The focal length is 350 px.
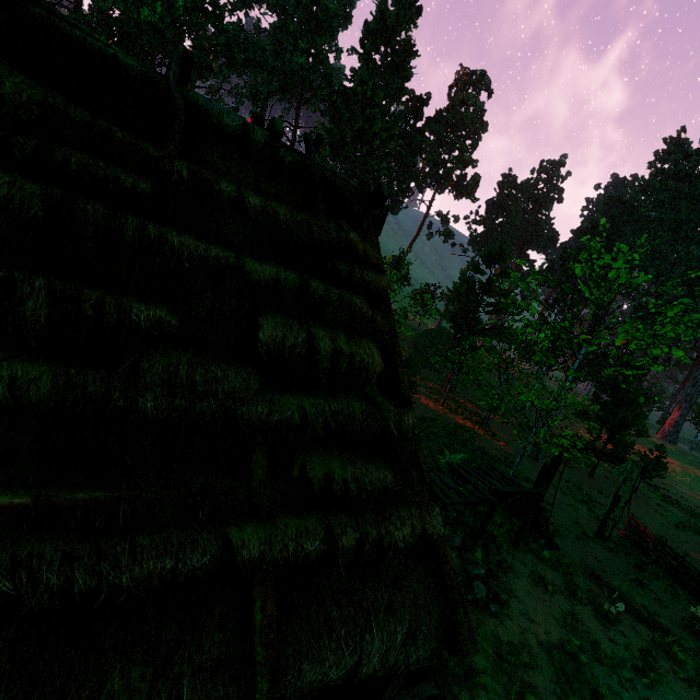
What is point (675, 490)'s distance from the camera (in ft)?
90.4

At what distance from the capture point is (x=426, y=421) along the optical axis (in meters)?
21.3

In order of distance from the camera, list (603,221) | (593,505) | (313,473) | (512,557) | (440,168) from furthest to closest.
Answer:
1. (440,168)
2. (603,221)
3. (593,505)
4. (512,557)
5. (313,473)

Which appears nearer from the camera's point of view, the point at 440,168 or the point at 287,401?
the point at 287,401

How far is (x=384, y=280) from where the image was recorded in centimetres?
514

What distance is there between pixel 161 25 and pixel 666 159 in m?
59.9

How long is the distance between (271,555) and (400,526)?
135cm

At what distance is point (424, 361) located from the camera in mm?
36312

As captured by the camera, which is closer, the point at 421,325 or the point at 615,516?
the point at 615,516

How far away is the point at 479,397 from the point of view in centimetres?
3344

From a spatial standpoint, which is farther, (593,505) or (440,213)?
(440,213)

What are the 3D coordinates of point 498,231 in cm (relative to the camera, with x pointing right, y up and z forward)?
(2263, 1812, 5344)

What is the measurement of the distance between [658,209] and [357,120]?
41718 mm

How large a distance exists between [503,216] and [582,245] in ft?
35.1

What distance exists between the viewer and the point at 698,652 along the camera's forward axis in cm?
960

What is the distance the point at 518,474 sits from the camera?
17562mm

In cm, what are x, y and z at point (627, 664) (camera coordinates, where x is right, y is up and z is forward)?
(648, -735, 818)

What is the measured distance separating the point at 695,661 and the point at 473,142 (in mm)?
46388

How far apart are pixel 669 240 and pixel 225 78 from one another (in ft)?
191

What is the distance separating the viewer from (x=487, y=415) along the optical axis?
24.7 m

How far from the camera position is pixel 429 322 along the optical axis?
2274 inches

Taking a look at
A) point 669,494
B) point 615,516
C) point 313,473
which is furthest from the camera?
point 669,494

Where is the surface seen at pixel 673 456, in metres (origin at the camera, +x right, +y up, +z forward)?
(33.82, -11.16, 36.62)
